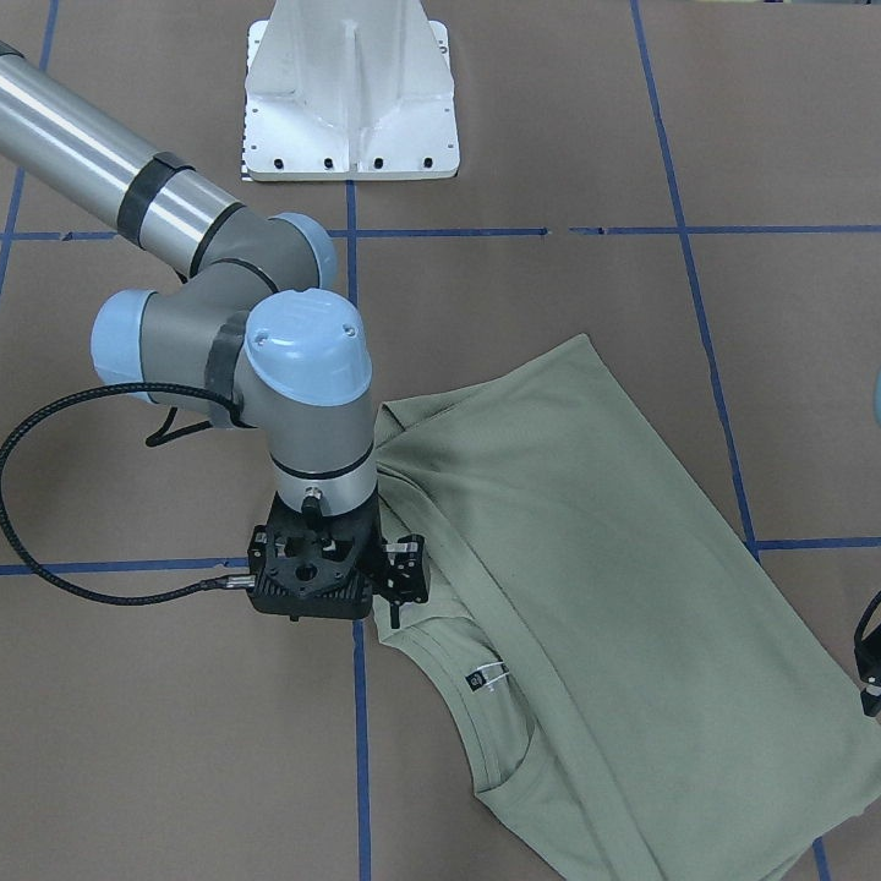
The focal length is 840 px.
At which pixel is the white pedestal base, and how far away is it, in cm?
(335, 88), 98.4 cm
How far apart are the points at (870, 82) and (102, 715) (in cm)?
121.6
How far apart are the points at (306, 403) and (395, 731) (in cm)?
37.7
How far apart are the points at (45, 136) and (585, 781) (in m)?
0.694
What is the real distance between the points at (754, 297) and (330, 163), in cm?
52.8
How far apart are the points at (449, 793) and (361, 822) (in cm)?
8.1
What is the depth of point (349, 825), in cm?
73.0
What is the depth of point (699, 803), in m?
0.744
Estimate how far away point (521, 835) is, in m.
0.730
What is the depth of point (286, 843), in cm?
72.7
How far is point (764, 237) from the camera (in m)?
1.021
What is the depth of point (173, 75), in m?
1.092
